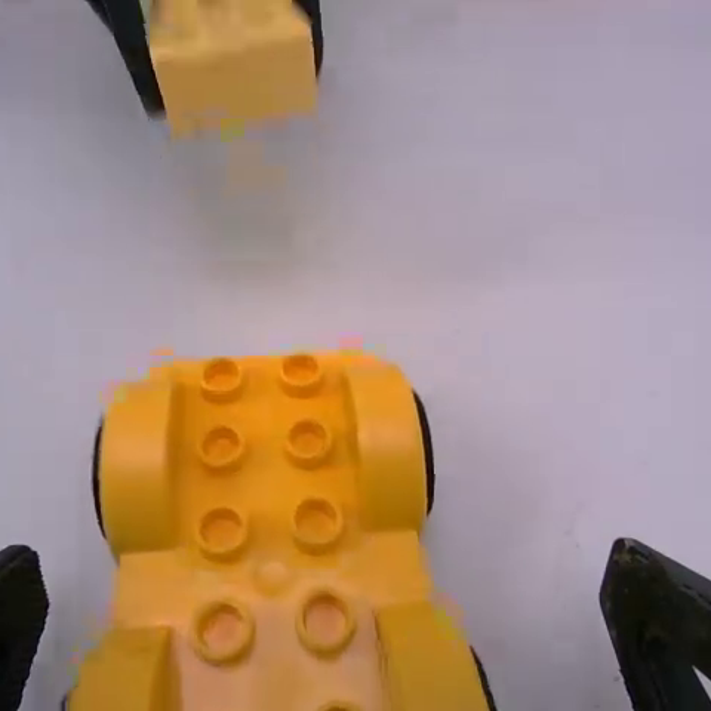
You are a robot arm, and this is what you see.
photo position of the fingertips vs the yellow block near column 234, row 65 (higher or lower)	lower
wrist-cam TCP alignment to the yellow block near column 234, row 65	left: 1.8 cm, up: 7.6 cm
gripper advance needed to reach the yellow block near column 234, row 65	6.1 cm
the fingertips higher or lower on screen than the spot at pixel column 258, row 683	higher
